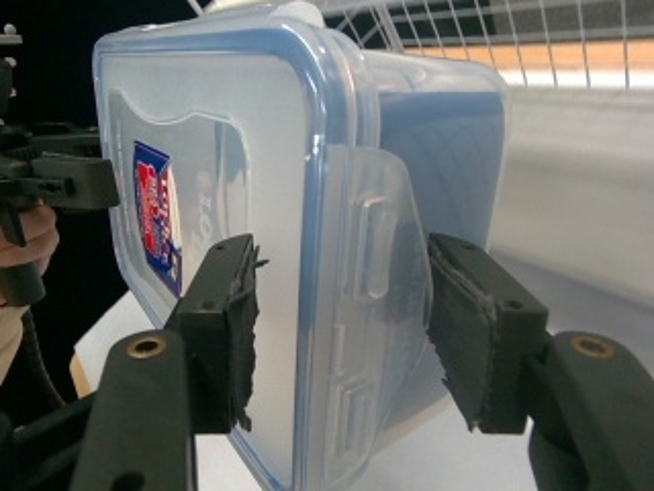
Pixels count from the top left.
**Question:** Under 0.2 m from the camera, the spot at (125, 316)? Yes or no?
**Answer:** No.

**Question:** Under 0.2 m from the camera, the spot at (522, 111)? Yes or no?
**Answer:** No.

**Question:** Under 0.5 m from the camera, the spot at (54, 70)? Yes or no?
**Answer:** No.

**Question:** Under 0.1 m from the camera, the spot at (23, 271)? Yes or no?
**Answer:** No.

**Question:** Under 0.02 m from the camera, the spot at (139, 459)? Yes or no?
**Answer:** No.

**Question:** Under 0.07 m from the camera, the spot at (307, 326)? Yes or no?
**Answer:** No.

